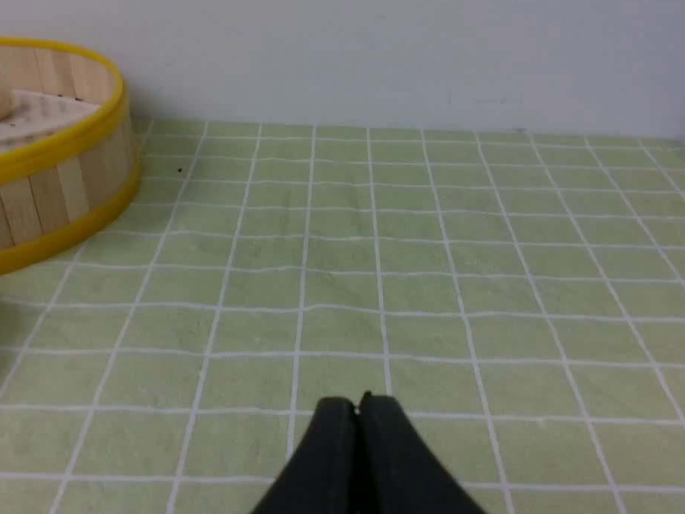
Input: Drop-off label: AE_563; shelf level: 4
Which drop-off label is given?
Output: The drop-off label given is AE_563.
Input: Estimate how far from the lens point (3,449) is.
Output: It's about 11.9 inches away.
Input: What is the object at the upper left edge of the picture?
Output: A round wooden container with yellow rims
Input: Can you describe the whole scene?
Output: A green surface marked with a grid of pale lines stretches back to a plain, light-colored wall. Part of a round, wood-sided container with yellow bands shows on the left, and dark gripper fingers poke in at the bottom.
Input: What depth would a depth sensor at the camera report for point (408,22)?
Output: Roughly 22.2 inches.
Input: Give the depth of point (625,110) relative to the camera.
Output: 23.7 inches.
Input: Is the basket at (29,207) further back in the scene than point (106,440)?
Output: Yes.
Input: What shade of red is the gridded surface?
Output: The gridded surface isn't red; it is a muted green.
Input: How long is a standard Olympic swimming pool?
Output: 50 meters
